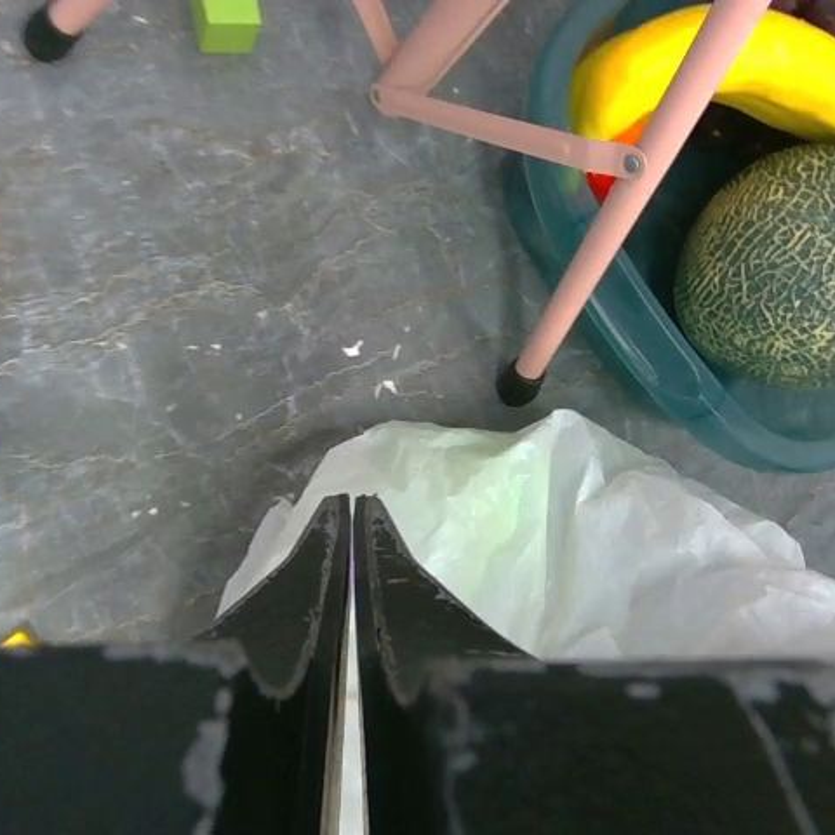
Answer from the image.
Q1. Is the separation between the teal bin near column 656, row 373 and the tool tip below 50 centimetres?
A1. yes

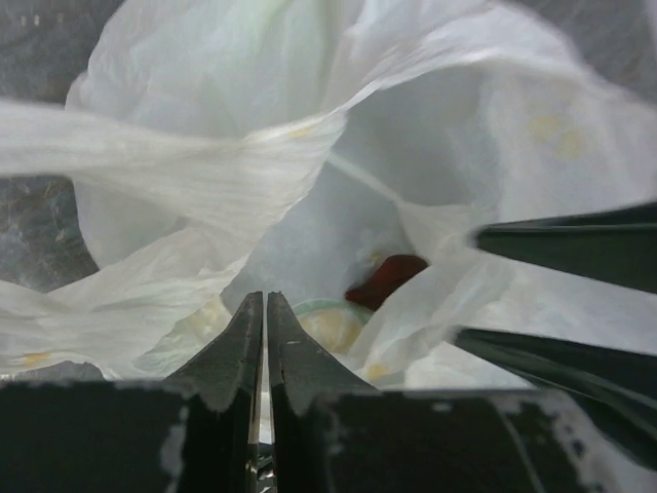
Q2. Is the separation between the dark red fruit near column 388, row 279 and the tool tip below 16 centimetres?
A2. no

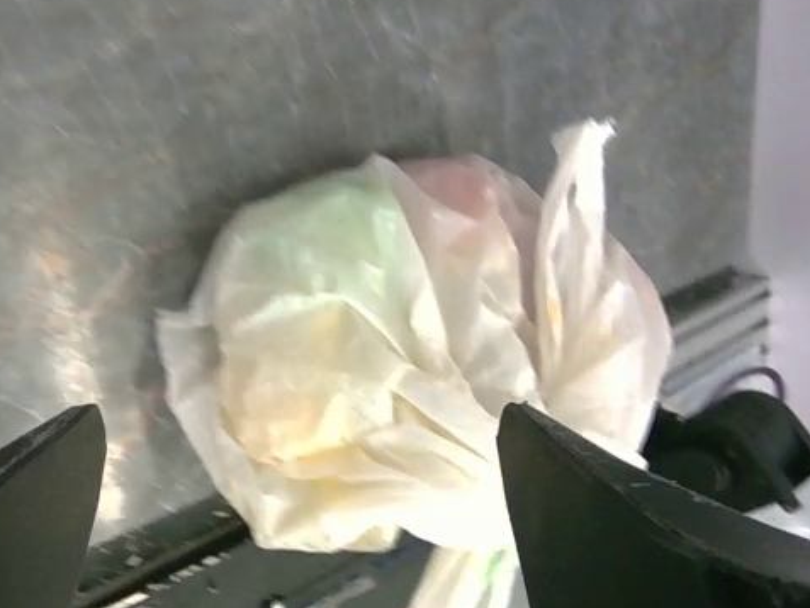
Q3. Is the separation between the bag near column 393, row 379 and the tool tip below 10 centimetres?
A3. no

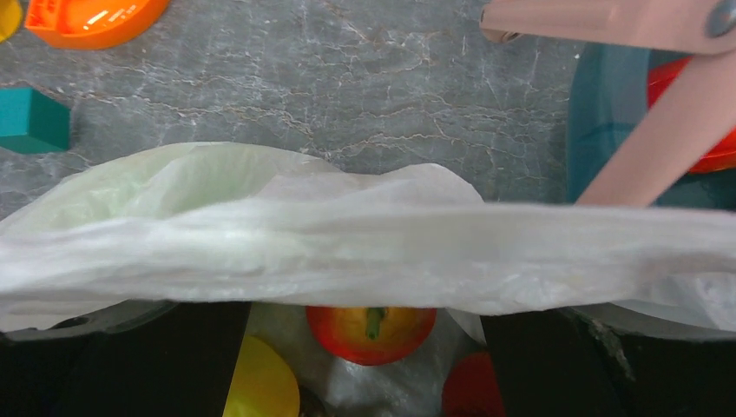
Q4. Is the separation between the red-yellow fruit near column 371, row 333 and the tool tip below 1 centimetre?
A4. no

